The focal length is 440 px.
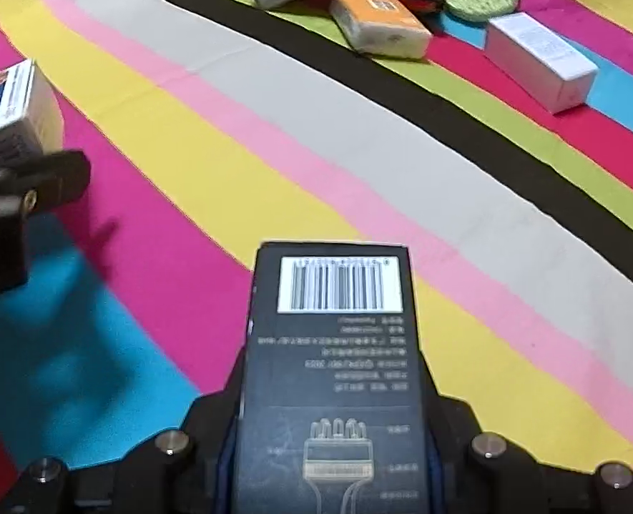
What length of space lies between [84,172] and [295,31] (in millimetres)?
211

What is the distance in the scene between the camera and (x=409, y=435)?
0.08 metres

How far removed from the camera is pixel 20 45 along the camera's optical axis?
251mm

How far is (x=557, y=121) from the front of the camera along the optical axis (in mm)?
263

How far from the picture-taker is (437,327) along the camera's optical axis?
0.507 feet

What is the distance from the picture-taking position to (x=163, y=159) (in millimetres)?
190

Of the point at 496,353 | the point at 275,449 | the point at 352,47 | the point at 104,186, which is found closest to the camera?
the point at 275,449

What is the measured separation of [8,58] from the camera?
240mm

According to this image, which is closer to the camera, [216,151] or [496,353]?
[496,353]

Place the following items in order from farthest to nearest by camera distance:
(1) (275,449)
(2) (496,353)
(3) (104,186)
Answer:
1. (3) (104,186)
2. (2) (496,353)
3. (1) (275,449)

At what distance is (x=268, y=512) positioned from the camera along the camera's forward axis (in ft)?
0.24

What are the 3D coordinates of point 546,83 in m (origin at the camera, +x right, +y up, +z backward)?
(0.163, 0.123, -0.263)

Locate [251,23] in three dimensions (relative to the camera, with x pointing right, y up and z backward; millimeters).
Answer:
(-49, 171, -288)

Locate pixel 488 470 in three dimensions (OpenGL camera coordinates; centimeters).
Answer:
(3.2, -4.0, -7.0)

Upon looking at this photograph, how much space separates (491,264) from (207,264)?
116mm

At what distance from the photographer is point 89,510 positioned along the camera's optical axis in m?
0.07

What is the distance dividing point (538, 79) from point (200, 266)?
26.6cm

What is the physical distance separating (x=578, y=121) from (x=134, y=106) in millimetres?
292

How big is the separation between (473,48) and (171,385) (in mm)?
333

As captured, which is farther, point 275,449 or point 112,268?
point 112,268

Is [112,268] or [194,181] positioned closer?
[112,268]

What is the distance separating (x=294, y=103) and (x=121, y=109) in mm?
96

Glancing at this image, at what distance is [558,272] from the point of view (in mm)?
178
